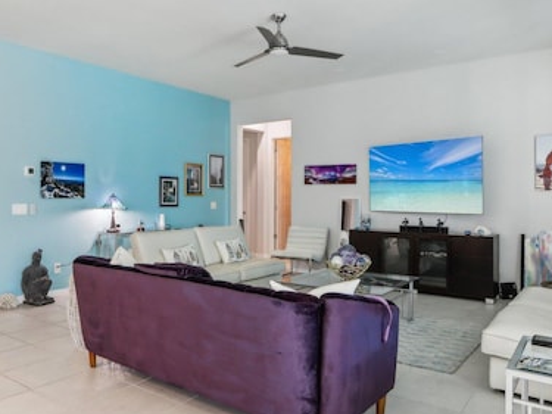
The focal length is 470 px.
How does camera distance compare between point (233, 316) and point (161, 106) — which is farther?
point (161, 106)

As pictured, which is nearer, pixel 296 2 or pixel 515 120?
pixel 296 2

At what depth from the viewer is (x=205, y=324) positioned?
2576mm

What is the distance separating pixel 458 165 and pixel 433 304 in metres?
1.79

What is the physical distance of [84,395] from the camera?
2991 millimetres

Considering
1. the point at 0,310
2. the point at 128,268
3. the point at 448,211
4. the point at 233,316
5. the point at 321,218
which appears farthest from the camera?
the point at 321,218

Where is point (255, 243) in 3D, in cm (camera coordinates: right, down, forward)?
(-42, 73, 945)

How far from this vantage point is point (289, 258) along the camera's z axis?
7.30 m

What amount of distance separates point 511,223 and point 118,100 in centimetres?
537

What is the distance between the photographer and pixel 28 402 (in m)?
2.87

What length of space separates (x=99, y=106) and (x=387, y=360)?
514cm

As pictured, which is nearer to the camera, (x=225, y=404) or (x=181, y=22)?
(x=225, y=404)

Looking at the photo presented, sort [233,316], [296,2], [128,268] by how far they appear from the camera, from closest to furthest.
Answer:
[233,316] → [128,268] → [296,2]

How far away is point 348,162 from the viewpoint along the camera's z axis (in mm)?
7198

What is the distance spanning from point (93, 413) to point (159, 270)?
0.89m

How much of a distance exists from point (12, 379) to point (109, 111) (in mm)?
4052

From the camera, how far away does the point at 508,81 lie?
5.87 metres

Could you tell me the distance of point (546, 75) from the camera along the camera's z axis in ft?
18.5

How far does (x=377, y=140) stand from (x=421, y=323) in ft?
9.83

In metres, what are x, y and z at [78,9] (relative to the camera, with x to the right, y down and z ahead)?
(-1.84, -1.84, 4.31)

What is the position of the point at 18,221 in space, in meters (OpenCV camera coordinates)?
(-3.00, 0.17, 5.41)

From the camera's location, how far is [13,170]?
532cm

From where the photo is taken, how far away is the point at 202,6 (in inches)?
168
